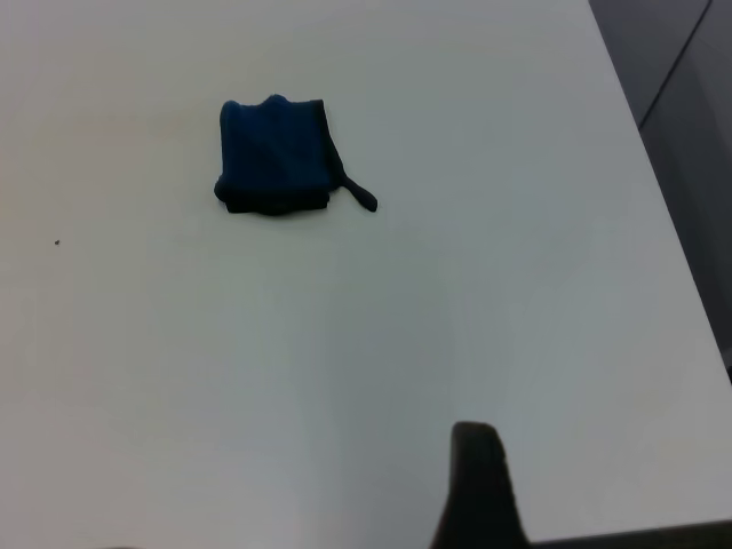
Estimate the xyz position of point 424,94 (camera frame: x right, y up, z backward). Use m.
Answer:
(0.061, 0.176, -0.657)

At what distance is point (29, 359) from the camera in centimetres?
51.9

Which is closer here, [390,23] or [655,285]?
[655,285]

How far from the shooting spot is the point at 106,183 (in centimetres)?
59.3

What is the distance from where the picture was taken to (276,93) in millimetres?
649

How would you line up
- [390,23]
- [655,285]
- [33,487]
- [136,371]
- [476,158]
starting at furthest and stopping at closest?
1. [390,23]
2. [476,158]
3. [655,285]
4. [136,371]
5. [33,487]

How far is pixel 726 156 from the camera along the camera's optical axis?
31.76 inches

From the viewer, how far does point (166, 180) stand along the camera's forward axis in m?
0.598

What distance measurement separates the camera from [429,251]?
0.578 metres

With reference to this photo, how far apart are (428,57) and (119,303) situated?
1.217 feet

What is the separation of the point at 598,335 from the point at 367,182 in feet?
0.753

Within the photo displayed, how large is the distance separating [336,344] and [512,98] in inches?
11.85

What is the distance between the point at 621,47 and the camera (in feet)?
3.043

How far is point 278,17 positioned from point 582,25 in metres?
0.306

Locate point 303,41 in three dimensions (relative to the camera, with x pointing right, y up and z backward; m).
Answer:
(-0.055, 0.232, -0.680)

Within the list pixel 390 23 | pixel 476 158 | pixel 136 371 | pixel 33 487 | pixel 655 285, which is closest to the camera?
pixel 33 487

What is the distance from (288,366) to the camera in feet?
1.725

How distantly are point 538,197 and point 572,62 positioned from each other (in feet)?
0.552

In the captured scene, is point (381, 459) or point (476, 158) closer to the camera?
point (381, 459)

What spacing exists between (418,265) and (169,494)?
25.6 centimetres

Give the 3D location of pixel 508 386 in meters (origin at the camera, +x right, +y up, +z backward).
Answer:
(0.112, -0.080, -0.528)

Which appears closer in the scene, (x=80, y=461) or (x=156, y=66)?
(x=80, y=461)

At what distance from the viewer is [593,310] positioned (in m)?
0.561
